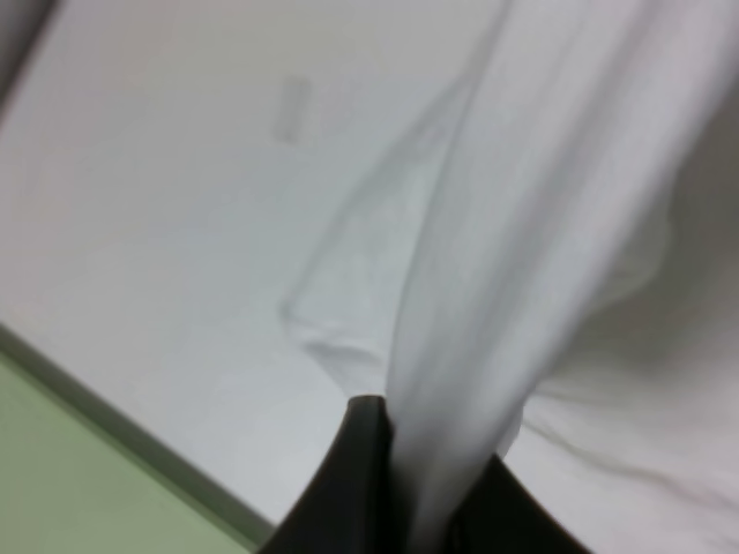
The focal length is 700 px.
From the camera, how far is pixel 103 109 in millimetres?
360

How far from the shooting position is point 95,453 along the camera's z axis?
35.0 cm

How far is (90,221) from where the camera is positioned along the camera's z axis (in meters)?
0.361

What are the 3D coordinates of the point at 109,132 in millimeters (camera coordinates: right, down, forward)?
(-131, -72, 358)

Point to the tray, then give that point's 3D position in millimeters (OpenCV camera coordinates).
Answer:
(69,486), at (-149, 106, 354)

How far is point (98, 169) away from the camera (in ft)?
1.181

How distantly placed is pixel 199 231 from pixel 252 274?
36 millimetres

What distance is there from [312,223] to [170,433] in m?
0.123

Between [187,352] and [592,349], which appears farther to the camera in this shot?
[187,352]

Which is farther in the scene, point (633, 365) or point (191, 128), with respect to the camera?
point (191, 128)

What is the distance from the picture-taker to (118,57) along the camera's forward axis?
1.174 ft

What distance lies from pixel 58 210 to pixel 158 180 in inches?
2.46

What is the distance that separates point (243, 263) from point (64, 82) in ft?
0.465

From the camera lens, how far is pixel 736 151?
10.34 inches

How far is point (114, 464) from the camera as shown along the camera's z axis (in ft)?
1.136

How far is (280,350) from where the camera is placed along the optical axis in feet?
1.062

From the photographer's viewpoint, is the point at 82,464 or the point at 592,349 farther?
the point at 82,464

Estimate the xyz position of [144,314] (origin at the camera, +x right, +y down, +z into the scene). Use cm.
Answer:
(-11.1, 2.0, 34.9)

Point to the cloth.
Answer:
[520, 231]
